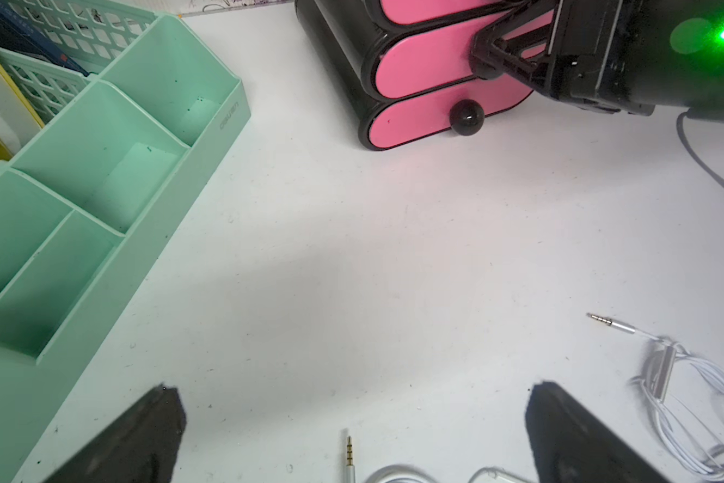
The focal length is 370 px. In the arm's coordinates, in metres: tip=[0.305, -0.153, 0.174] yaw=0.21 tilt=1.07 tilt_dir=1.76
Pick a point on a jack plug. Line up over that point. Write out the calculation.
Jack plug: pixel (349, 464)
Going straight down, the gripper lands at: (345, 437)
Gap right in the picture ≈ 0.002 m
Gap up in the picture ≈ -0.013 m
Picture right, in the arm's axes = (cos(yaw), sin(yaw)) = (cos(0.21), sin(0.21)) = (0.978, 0.208)
Picture up, in the arm's axes = (-sin(yaw), cos(yaw)) = (-0.208, 0.978)
Move = gap right × picture right + gap up × picture up = 0.002 × (0.978, 0.208) + (-0.013) × (-0.208, 0.978) = (0.005, -0.012) m
Target = tip + move = (0.305, -0.153) + (0.005, -0.012) = (0.310, -0.165) m
Distance to move = √(0.005² + (-0.012)²) = 0.013 m
Lined up already (within 0.02 m)? 0.013 < 0.02, so yes
